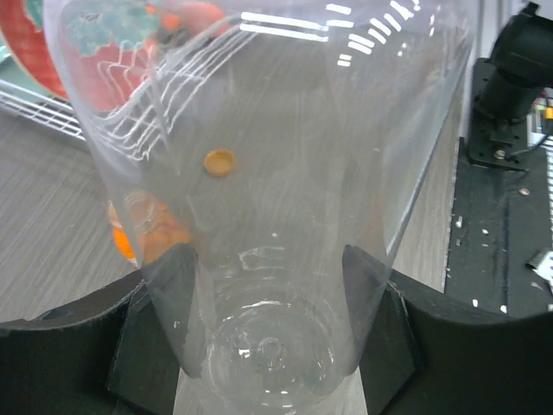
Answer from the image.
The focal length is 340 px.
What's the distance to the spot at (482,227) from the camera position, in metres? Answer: 0.381m
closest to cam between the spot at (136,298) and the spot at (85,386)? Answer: the spot at (85,386)
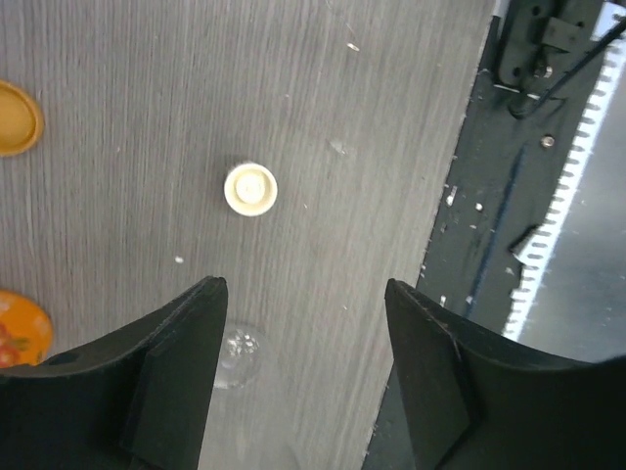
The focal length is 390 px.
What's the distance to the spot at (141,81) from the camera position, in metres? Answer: 0.227m
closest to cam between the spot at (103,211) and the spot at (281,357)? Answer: the spot at (103,211)
